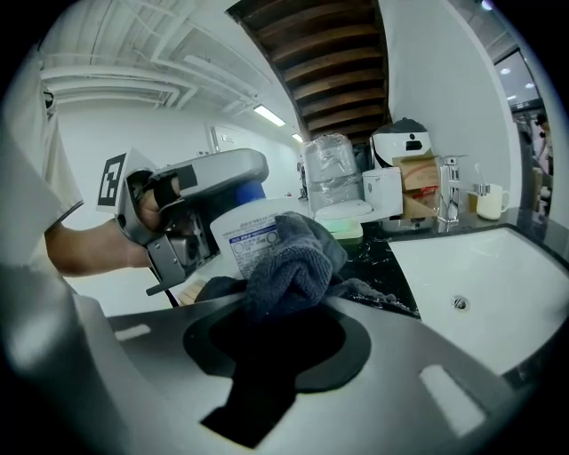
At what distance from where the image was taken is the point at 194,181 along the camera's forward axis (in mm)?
94

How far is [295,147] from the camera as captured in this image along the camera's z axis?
4.844m

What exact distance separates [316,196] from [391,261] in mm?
1222

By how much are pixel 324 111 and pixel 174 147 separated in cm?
204.0

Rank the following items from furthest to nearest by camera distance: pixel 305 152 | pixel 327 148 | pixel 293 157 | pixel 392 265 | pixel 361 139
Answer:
pixel 293 157 > pixel 361 139 > pixel 305 152 > pixel 327 148 > pixel 392 265

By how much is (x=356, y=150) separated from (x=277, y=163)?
90.03 inches

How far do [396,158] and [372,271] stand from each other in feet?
3.628

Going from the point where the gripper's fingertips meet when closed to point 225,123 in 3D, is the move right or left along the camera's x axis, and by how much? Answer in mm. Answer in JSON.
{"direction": "left", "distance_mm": 1021}

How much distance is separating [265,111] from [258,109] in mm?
165

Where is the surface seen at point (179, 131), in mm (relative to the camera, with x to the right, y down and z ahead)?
(-1372, -1226, 1309)

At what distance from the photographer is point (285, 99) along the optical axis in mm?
2065

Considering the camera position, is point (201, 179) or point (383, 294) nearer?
point (201, 179)

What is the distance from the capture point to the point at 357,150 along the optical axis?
1.656 metres

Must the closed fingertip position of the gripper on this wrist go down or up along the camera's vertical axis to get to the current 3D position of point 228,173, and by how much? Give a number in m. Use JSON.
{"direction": "up", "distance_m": 0.094}

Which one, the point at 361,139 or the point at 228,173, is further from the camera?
the point at 361,139

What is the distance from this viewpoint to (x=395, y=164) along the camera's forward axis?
80.7 centimetres

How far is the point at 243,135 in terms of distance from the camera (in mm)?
2378

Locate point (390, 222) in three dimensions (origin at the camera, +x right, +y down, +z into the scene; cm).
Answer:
(31.5, -0.5, 33.3)

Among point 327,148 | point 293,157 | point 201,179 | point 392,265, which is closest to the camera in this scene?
point 201,179

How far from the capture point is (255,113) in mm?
2532

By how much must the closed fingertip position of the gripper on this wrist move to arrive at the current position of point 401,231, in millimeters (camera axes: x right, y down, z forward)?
(304, -35, 167)

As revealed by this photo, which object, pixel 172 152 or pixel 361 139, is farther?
pixel 361 139

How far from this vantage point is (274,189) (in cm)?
328.0

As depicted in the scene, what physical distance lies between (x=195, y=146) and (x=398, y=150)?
2349 millimetres

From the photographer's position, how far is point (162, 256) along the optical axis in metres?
0.096

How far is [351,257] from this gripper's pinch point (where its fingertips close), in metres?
0.195

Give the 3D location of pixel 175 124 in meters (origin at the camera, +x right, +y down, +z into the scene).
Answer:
(-1.414, -1.316, 1.247)
